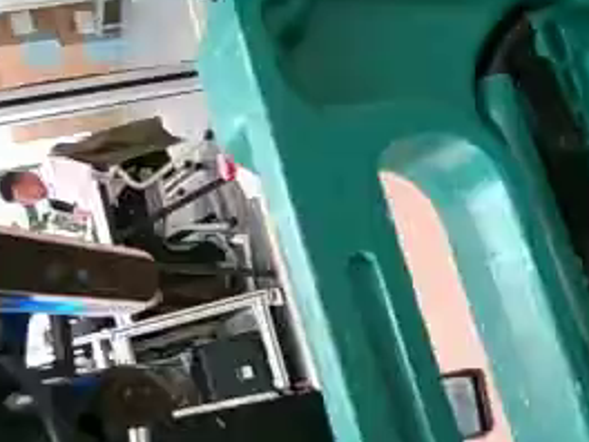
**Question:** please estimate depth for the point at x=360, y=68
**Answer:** around 18.7 cm

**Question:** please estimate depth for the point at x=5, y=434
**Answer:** around 30.5 cm

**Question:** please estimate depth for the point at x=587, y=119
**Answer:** around 20.7 cm

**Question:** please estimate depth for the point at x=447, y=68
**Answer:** around 19.6 cm

